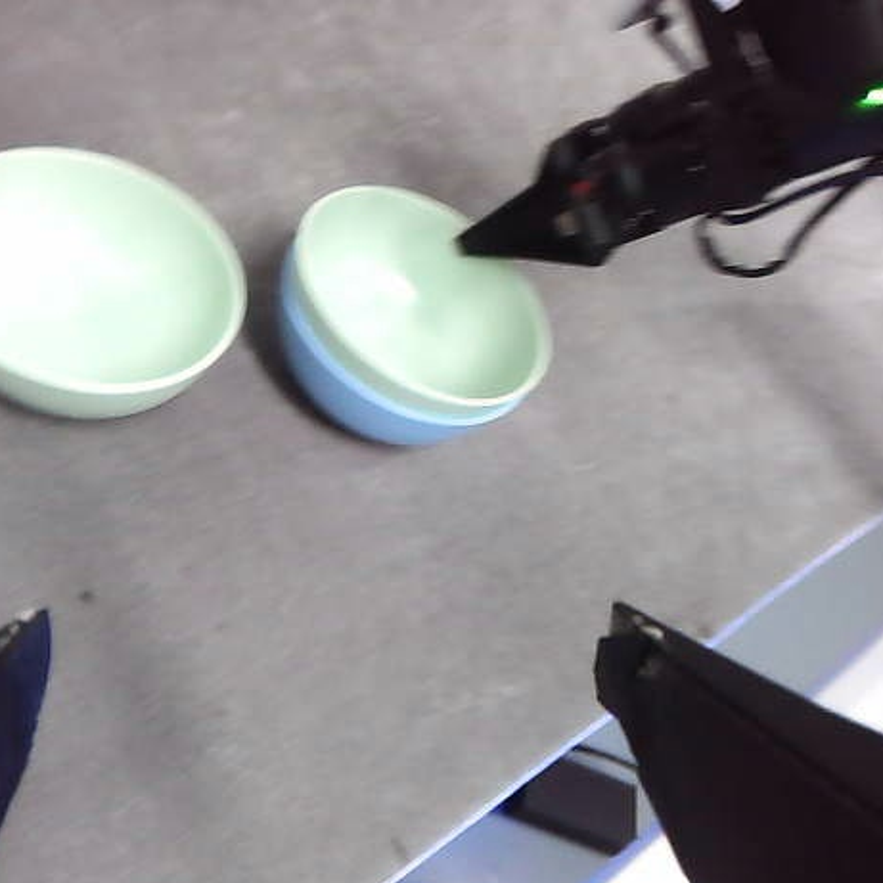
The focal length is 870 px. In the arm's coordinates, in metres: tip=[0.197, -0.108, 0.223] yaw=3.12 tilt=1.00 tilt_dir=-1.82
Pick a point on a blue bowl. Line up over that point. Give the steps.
Blue bowl: pixel (366, 412)
Where the gripper would land: (117, 881)
Gap right in the image: about 0.083 m
Gap up in the image: about 0.196 m
Image right, in the arm's axes = (cos(yaw), sin(yaw)) = (cos(3.12), sin(3.12)) = (-1.000, 0.022)
Image up, in the arm's axes = (-sin(yaw), cos(yaw)) = (-0.022, -1.000)
Move = gap right * image right + gap up * image up = 0.083 * (-1.000, 0.022) + 0.196 * (-0.022, -1.000) = (-0.087, -0.194) m
Target = tip + move = (0.197, -0.108) + (-0.087, -0.194) = (0.110, -0.302) m
Distance to move = sqrt((-0.087)^2 + (-0.194)^2) = 0.213 m
Already lined up (within 0.02 m)? 0.213 >= 0.02, so no
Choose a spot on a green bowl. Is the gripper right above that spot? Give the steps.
Green bowl: pixel (439, 326)
Where the gripper would land: (117, 881)
Gap right in the image: about 0.136 m
Gap up in the image: about 0.283 m
Image right, in the arm's axes = (cos(yaw), sin(yaw)) = (cos(3.12), sin(3.12)) = (-1.000, 0.022)
Image up, in the arm's axes = (-sin(yaw), cos(yaw)) = (-0.022, -1.000)
Move = gap right * image right + gap up * image up = 0.136 * (-1.000, 0.022) + 0.283 * (-0.022, -1.000) = (-0.142, -0.280) m
Target = tip + move = (0.197, -0.108) + (-0.142, -0.280) = (0.055, -0.388) m
Distance to move = sqrt((-0.142)^2 + (-0.280)^2) = 0.314 m
Lined up (within 0.02 m)? 0.314 >= 0.02, so no
